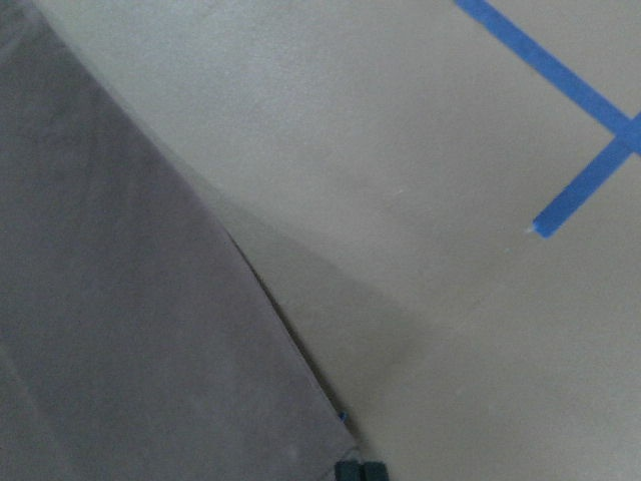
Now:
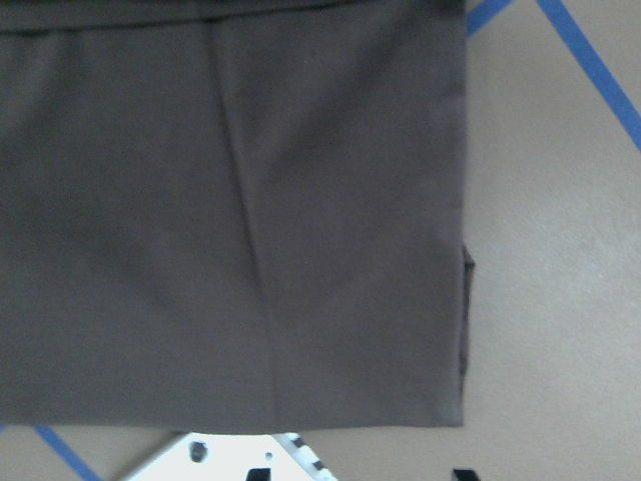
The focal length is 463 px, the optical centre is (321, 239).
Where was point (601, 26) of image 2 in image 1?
out of view
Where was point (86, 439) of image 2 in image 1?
out of view
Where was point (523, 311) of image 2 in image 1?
out of view
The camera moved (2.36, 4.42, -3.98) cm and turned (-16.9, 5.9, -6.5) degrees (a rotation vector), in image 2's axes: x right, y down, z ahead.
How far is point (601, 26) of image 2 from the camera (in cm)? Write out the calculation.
Match in image 1: out of view, so can't triangulate
Depth by eye ≈ 23.4 cm
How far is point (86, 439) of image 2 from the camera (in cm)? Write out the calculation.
Match in image 1: out of view, so can't triangulate
Depth by eye ≈ 29.2 cm
